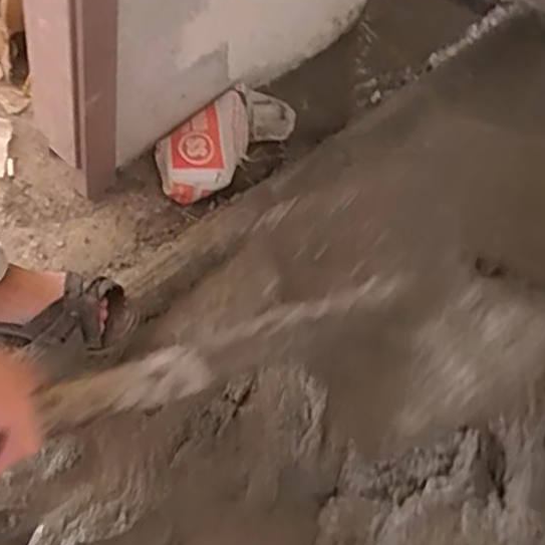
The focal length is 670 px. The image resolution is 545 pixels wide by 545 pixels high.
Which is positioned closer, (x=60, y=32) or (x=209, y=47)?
(x=60, y=32)

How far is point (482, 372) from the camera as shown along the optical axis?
63.2 cm

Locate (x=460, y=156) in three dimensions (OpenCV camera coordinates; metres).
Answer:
(0.331, -0.212, 1.210)

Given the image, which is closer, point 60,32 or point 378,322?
point 378,322

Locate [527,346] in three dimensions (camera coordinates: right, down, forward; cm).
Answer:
(22.5, 6.0, 64.6)

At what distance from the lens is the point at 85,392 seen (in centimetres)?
49.9

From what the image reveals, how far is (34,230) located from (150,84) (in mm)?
292

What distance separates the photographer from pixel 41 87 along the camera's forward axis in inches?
37.27

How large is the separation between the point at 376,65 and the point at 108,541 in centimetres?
101.8

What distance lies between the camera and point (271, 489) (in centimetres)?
85.2

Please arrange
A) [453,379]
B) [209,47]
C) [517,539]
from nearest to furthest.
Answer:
[453,379] < [517,539] < [209,47]

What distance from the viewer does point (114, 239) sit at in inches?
40.53

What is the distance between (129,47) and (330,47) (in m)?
0.592

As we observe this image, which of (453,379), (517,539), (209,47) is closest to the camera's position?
(453,379)

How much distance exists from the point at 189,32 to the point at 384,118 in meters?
0.424

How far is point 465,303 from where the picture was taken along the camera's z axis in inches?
26.45

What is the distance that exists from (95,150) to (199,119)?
8.01 inches

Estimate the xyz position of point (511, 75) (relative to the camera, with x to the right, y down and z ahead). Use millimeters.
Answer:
(497, -415, 1401)

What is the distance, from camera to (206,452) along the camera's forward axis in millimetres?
851

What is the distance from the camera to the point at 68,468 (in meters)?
0.803

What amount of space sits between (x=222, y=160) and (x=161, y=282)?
0.897ft

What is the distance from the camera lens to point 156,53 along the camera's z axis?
978mm
